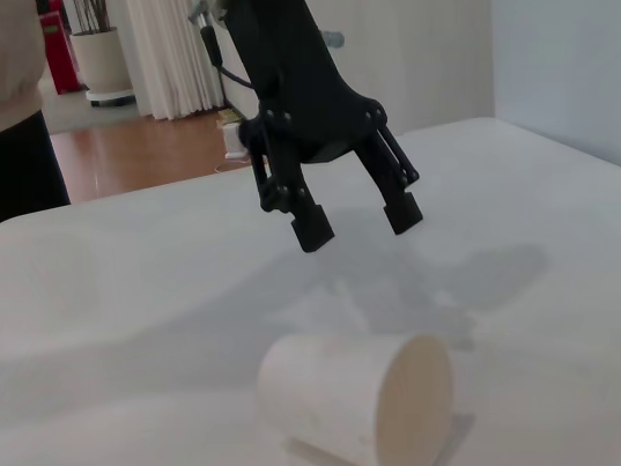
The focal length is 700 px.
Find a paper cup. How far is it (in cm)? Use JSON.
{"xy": [361, 404], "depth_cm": 31.1}
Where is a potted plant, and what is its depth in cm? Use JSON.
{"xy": [94, 34], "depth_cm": 373.0}
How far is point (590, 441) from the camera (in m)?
0.359
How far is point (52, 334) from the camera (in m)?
0.509
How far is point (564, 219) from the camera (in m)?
0.601
